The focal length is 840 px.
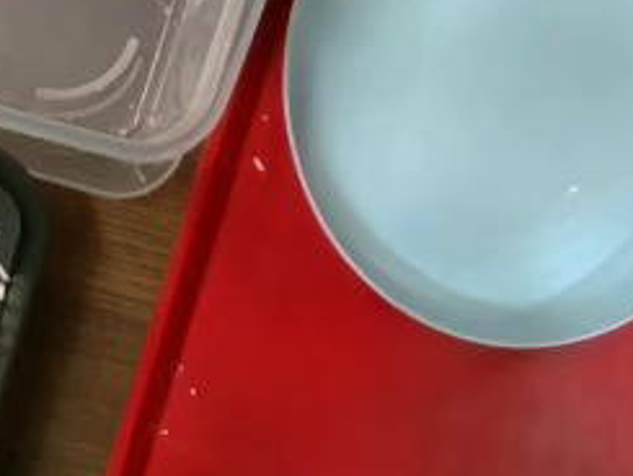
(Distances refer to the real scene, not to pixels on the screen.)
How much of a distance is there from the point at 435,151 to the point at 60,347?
0.499ft

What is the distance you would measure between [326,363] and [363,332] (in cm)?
1.8

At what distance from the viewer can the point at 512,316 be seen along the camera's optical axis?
31.7cm

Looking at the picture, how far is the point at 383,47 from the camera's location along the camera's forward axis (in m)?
0.31

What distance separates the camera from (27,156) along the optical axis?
0.895ft

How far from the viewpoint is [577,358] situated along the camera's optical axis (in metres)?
0.34

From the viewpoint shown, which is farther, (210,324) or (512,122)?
(512,122)

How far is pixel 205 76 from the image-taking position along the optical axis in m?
0.20

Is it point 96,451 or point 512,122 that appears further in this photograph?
point 512,122

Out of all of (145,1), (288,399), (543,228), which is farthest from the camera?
(543,228)

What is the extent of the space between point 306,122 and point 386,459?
128 millimetres

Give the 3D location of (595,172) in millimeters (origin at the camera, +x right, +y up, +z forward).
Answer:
(106, 25, 333)

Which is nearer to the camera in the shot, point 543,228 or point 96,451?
point 96,451

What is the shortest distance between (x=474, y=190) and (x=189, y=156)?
0.349ft

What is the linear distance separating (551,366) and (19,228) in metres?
0.21

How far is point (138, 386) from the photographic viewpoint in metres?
0.28

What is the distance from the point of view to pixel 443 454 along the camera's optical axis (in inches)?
12.68

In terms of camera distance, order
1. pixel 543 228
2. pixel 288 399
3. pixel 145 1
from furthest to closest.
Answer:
pixel 543 228 > pixel 288 399 > pixel 145 1

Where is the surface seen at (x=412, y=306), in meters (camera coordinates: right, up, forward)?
(0.033, -0.024, 0.298)

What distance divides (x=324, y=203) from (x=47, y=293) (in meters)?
0.10

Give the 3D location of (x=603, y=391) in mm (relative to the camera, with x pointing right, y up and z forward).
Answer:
(112, -61, 340)

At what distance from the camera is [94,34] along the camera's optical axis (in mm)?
279

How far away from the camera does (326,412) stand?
309 mm
